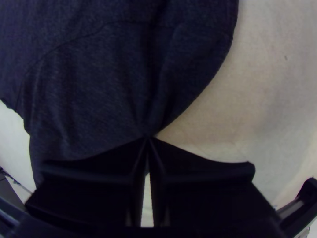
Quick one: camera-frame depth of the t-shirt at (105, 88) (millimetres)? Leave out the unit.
100
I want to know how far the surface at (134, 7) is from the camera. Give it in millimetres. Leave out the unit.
74
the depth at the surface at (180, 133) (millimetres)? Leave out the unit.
111
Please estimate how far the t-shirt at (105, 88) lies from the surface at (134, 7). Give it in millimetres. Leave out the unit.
59
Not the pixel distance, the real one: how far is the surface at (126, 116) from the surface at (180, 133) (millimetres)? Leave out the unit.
41
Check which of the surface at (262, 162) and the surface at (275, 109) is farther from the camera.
surface at (262, 162)
